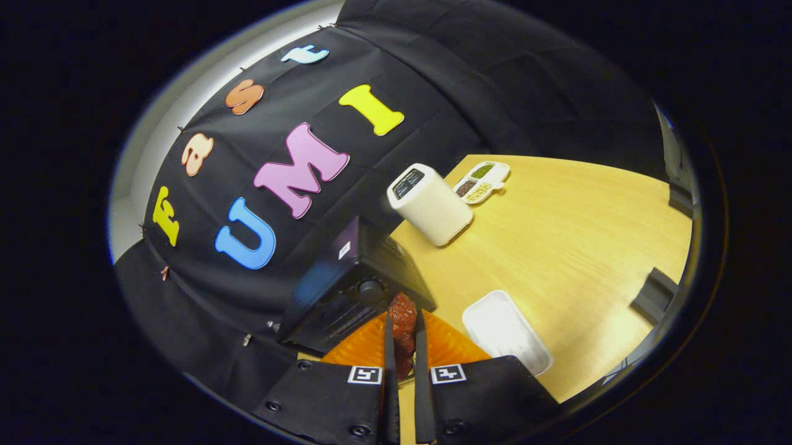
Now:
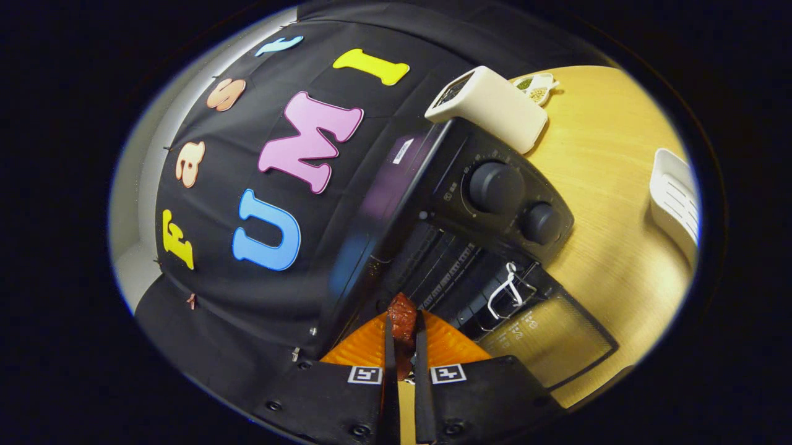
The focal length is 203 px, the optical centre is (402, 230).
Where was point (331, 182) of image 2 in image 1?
[309, 212]
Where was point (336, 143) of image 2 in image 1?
[320, 181]
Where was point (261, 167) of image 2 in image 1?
[255, 183]
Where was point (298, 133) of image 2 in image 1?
[292, 163]
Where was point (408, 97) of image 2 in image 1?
[391, 151]
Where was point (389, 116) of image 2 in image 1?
[369, 167]
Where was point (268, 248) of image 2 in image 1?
[246, 249]
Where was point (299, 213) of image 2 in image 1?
[277, 229]
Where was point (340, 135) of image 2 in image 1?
[325, 174]
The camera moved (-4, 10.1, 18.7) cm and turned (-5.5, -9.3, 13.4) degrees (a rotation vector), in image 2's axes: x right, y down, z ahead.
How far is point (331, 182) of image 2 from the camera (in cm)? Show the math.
In image 1: (309, 212)
Lens distortion: too large to triangulate
Depth ≈ 65.0 cm
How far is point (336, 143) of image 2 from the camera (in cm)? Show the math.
In image 1: (320, 181)
Lens distortion: too large to triangulate
Depth ≈ 61.2 cm
